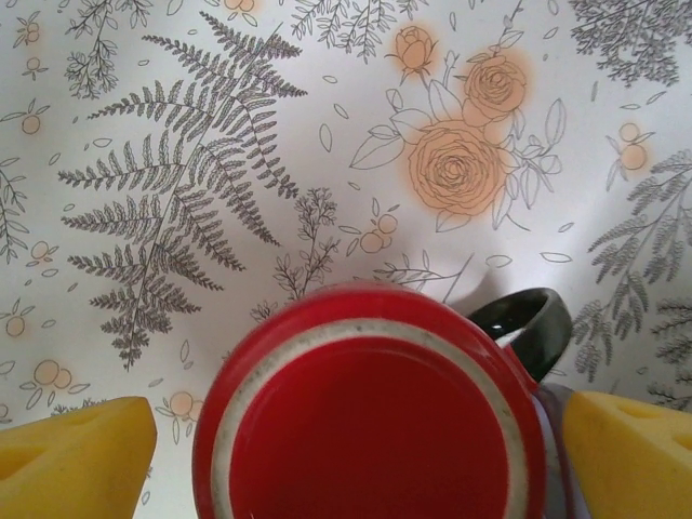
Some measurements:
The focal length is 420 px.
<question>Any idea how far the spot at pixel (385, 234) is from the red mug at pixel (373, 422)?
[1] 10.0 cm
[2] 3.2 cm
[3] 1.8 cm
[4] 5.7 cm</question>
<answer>1</answer>
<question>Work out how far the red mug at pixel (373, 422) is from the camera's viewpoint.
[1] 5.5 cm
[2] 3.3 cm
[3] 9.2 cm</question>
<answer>3</answer>
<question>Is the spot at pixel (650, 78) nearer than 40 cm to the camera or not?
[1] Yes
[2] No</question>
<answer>1</answer>
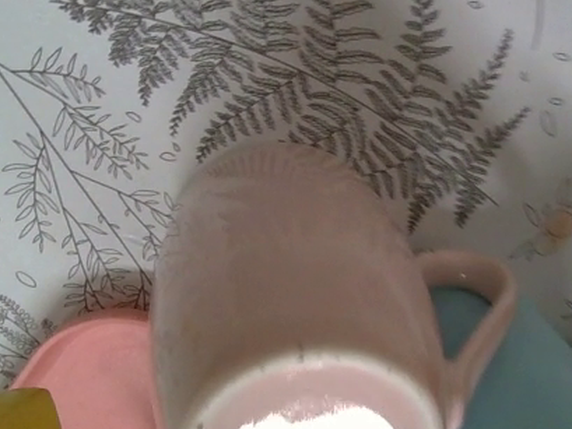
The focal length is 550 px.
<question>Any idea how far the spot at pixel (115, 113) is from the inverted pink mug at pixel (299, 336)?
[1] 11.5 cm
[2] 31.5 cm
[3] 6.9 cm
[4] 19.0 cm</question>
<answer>1</answer>
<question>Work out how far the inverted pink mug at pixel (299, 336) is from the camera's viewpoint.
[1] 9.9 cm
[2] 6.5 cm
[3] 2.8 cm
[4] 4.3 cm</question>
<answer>1</answer>
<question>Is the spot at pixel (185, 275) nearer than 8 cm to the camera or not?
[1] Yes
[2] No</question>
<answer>2</answer>
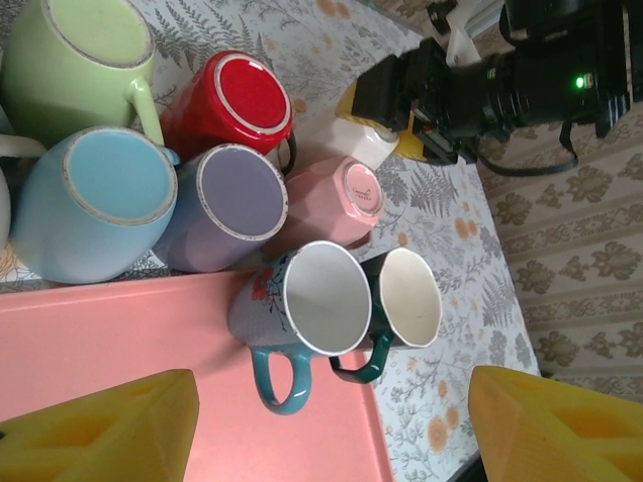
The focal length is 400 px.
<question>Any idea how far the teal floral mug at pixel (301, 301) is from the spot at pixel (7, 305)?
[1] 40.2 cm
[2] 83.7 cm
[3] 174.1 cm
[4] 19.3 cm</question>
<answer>4</answer>
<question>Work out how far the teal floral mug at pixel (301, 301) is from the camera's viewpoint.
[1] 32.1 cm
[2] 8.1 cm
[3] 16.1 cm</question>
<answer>1</answer>
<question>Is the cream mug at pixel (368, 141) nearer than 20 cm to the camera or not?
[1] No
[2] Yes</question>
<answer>1</answer>
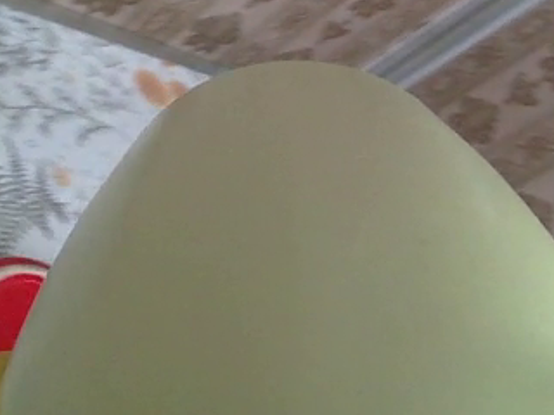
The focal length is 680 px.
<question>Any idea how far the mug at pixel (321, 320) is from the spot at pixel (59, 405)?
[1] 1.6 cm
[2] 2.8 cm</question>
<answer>2</answer>
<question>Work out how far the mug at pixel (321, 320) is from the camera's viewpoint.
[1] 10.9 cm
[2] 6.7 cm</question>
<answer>2</answer>
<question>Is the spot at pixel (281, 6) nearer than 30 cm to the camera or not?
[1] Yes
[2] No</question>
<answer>2</answer>
